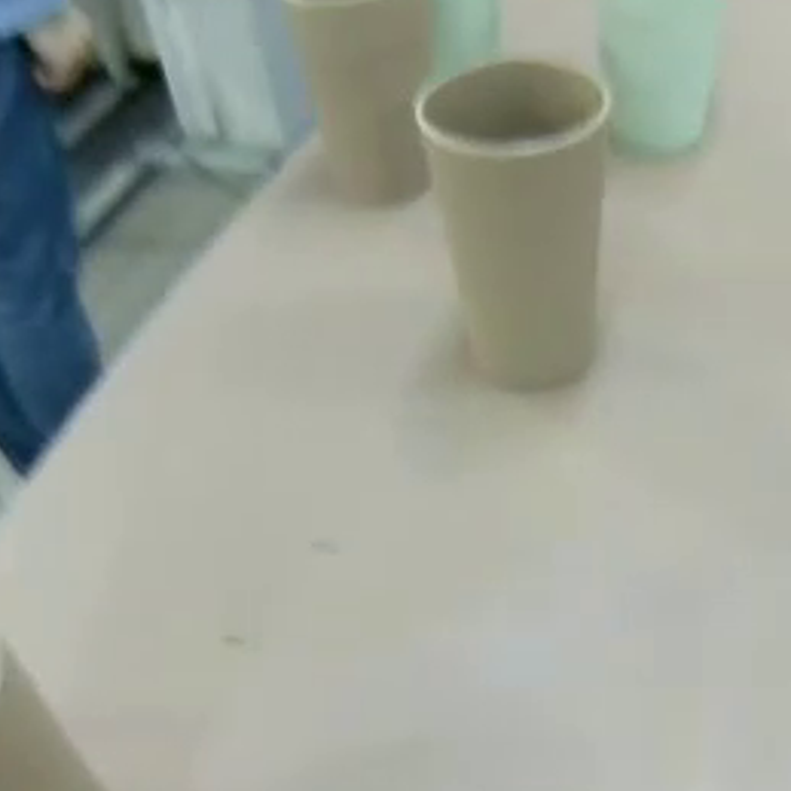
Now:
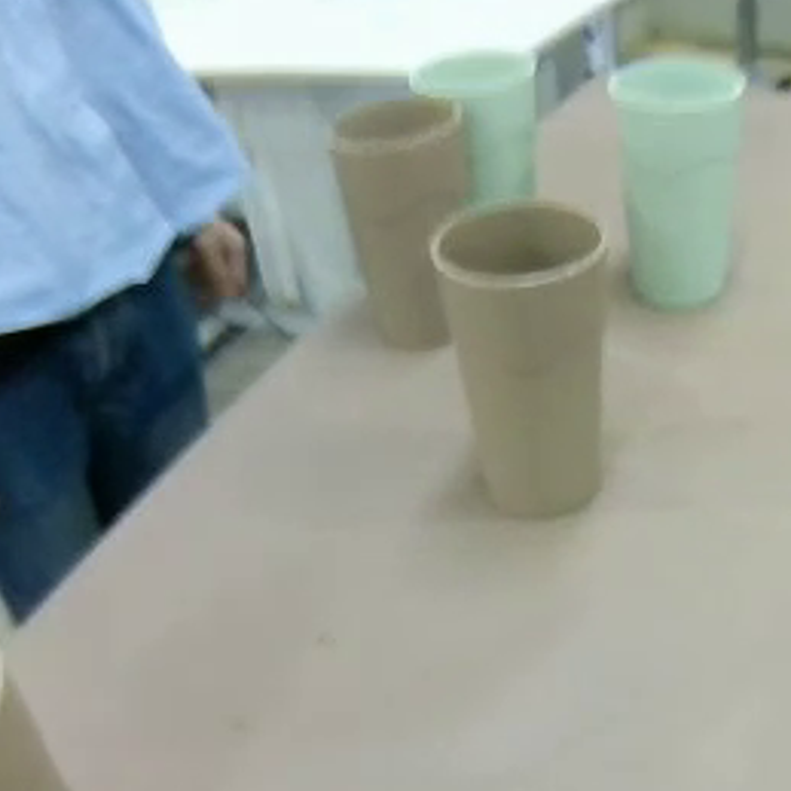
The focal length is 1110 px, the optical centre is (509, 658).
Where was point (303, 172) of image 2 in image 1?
[220, 8]
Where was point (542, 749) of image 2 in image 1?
[560, 647]
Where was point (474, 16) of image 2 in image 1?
out of view
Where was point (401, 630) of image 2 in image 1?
[397, 522]
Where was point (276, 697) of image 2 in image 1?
[269, 604]
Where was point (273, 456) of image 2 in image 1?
[236, 333]
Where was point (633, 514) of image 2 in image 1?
[632, 383]
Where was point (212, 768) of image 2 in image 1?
[209, 687]
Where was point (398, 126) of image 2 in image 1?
out of view
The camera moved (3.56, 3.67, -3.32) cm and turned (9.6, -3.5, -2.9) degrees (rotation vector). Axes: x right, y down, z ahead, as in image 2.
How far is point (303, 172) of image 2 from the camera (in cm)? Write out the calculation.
Same point in image 1: (220, 8)
Lens distortion: too large to triangulate
Depth by eye ~ 215.4 cm
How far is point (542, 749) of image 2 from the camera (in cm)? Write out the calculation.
Same point in image 1: (560, 647)
Lens distortion: small
Corrected for the turn = (560, 647) rotated by (-9.6, 3.5, 2.9) degrees = (625, 839)
Disparity in y = 839 - 749 = 90 px
Pixels from centre = 839 - 658 = 181 px
Depth = (focal length * move down - pixels from centre * move ahead) / disparity = (1110 * 3.67 - 181 * (-3.32)) / 90 = (4073.7 - (-600.92)) / 90 = 4674.62 / 90 = 51.9 cm
